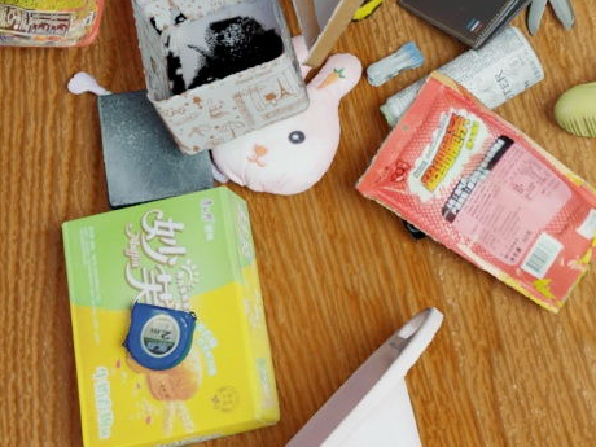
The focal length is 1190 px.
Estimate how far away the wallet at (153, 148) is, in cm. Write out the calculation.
Edges: (139, 90), (160, 199)
Physical size ~ 10.4 cm
Apparent size = sqrt((160 - 139)**2 + (199 - 90)**2) = 111 px
Distance from the camera = focal length * physical size / apparent size = 1190 * 10.4 / 111 = 111.5 cm
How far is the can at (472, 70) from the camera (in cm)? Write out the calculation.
Edges: (389, 126), (530, 43)
Physical size ~ 15.0 cm
Apparent size = sqrt((530 - 389)**2 + (126 - 43)**2) = 164 px
Distance from the camera = focal length * physical size / apparent size = 1190 * 15.0 / 164 = 108.8 cm
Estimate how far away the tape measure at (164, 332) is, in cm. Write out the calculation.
Edges: (127, 331), (191, 345)
Physical size ~ 5.5 cm
Apparent size = sqrt((191 - 127)**2 + (345 - 331)**2) = 66 px
Distance from the camera = focal length * physical size / apparent size = 1190 * 5.5 / 66 = 99.2 cm
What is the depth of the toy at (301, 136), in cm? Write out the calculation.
Edges: (217, 179), (362, 65)
Physical size ~ 17.2 cm
Apparent size = sqrt((362 - 217)**2 + (179 - 65)**2) = 184 px
Distance from the camera = focal length * physical size / apparent size = 1190 * 17.2 / 184 = 111.2 cm
